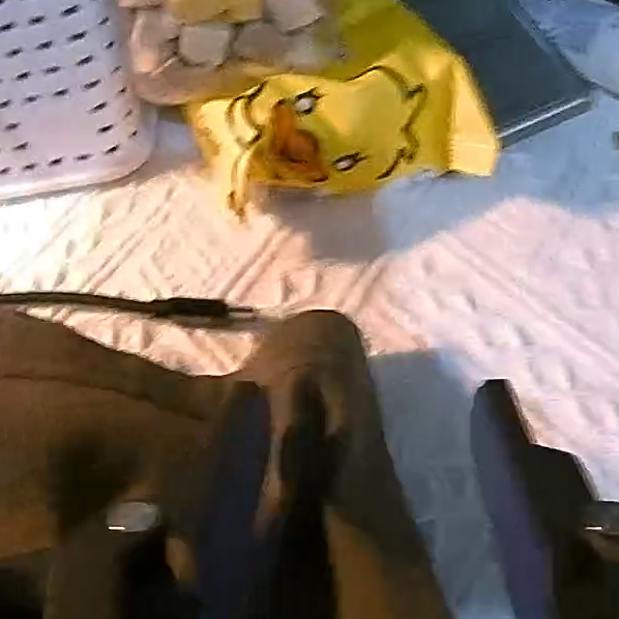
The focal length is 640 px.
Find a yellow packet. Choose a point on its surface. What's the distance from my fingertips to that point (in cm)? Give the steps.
Where the fingertips would meet: pixel (375, 407), depth ≈ 12.9 cm
Yellow packet: pixel (391, 111), depth ≈ 18.1 cm
Forward = object depth - fingertip depth = 18.1 - 12.9 = 5.2 cm
Right of the fingertips ≈ 0.5 cm
Down from the fingertips ≈ -7.1 cm
Total distance = sqrt(forward^2 + right^2 + down^2) = sqrt(5.2^2 + 0.5^2 + (-7.1)^2) = 8.8 cm
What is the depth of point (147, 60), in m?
0.178
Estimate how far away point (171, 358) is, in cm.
16.3
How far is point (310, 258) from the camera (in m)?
0.186
